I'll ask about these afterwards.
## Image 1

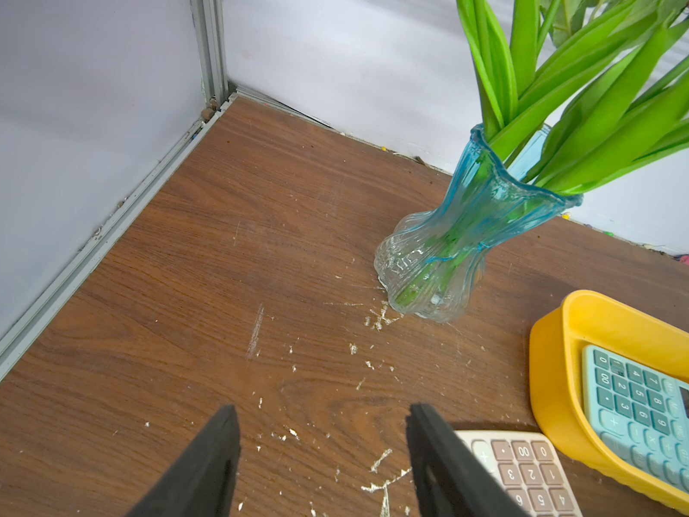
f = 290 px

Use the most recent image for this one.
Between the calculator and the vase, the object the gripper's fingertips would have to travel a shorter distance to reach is the vase.
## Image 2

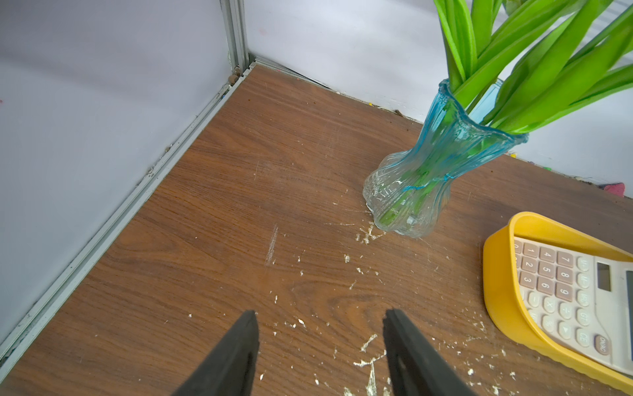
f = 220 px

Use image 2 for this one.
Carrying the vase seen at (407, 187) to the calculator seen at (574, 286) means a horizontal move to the right in the frame.
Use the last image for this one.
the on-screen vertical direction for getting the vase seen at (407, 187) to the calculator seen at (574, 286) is down
